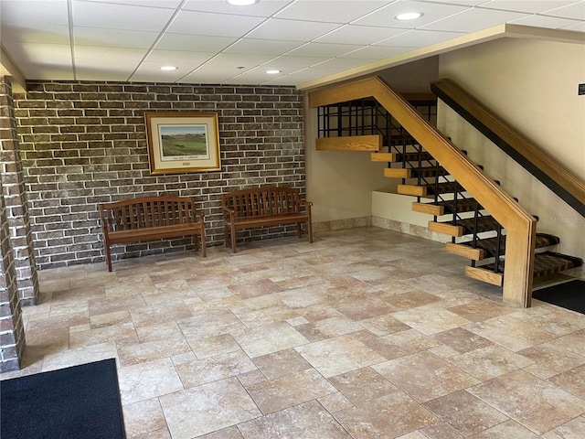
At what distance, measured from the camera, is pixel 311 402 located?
253 centimetres

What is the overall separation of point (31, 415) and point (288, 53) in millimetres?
3552

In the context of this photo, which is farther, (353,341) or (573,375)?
(353,341)

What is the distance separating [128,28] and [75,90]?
2.74 meters

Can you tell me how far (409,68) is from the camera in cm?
750

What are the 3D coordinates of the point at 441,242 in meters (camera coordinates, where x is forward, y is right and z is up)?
(6.30, 2.14, -0.34)

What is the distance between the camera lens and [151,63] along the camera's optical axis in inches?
178

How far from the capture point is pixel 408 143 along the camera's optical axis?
5734 mm

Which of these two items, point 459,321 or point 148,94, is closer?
point 459,321

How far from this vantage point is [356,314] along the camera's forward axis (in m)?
3.79

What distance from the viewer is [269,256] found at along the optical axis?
5.84 meters

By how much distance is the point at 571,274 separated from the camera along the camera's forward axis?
182 inches

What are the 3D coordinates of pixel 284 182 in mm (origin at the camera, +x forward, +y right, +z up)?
(6867, -122, 582)

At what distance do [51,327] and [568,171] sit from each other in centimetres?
517

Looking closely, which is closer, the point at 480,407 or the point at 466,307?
the point at 480,407

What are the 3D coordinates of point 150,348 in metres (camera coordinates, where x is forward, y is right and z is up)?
(3.28, -1.07, -0.97)

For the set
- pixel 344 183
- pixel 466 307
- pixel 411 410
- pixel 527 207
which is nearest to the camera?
pixel 411 410

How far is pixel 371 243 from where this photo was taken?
20.9 feet

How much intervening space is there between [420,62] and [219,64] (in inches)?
168

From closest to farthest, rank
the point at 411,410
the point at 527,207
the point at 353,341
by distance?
the point at 411,410 < the point at 353,341 < the point at 527,207

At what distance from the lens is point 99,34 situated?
131 inches

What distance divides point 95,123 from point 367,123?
419cm

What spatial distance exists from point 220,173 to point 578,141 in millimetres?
4429
